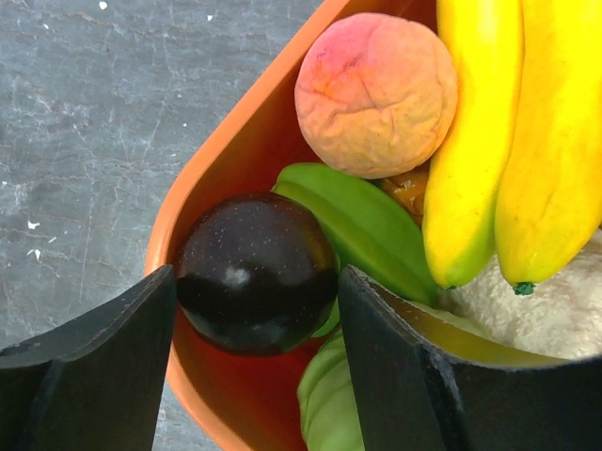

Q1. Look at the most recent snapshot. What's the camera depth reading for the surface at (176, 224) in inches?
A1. 6.2

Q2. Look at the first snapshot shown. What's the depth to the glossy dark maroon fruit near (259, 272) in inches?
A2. 5.3

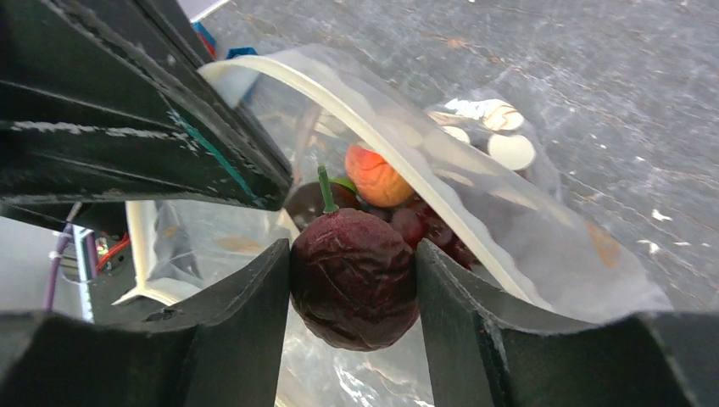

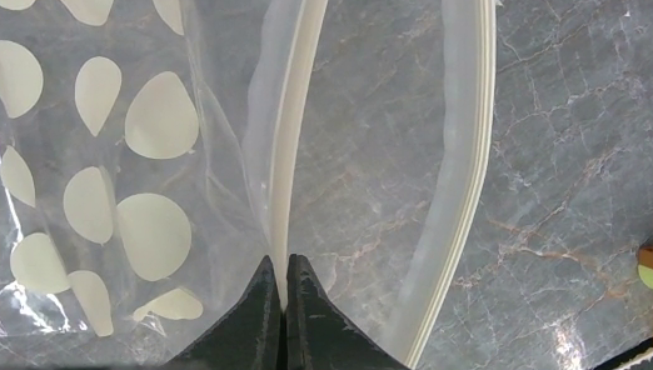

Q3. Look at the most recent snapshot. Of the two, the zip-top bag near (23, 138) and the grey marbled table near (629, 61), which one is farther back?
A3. grey marbled table

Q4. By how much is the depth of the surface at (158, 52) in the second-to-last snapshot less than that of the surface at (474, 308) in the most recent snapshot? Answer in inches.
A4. 8.7

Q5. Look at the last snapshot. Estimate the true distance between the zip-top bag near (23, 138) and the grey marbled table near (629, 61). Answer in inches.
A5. 12.2

